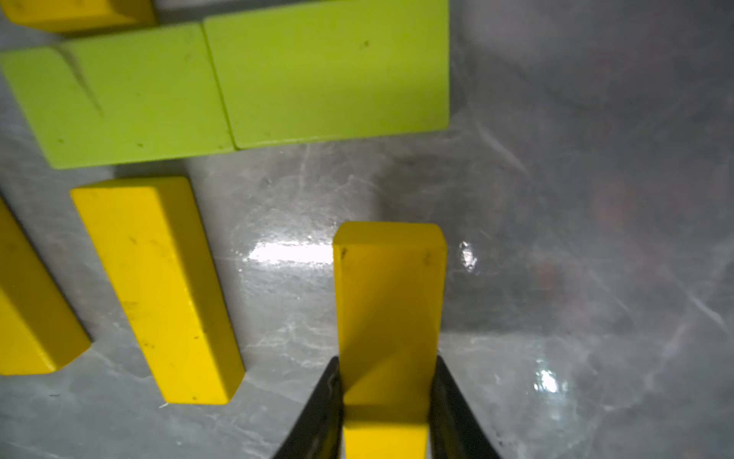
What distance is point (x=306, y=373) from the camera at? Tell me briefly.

Maybe 12.2 centimetres.

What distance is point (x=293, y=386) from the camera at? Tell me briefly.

Maybe 12.6 centimetres.

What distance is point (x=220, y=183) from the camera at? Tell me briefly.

Maybe 9.3 centimetres.

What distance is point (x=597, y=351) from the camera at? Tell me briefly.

Maybe 10.8 centimetres.

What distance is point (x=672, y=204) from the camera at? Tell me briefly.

Maybe 8.6 centimetres.

